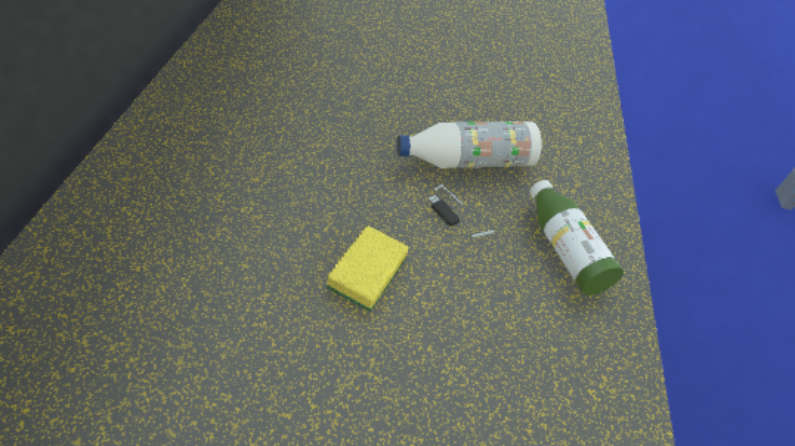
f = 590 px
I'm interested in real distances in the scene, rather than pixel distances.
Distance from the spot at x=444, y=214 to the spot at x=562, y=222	150mm
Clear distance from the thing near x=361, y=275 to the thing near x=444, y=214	81mm
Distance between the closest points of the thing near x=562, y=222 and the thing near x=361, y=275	186mm
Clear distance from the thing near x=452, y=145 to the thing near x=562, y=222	49mm
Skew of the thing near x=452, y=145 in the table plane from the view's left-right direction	10 deg
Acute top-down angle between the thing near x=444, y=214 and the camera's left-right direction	54 deg
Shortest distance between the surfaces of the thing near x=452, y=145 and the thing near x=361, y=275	135mm
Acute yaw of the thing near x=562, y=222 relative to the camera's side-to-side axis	71 deg
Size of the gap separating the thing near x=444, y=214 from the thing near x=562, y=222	104mm
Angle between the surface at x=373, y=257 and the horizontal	0 deg
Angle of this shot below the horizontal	49 deg
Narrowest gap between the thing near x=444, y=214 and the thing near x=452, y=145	48mm
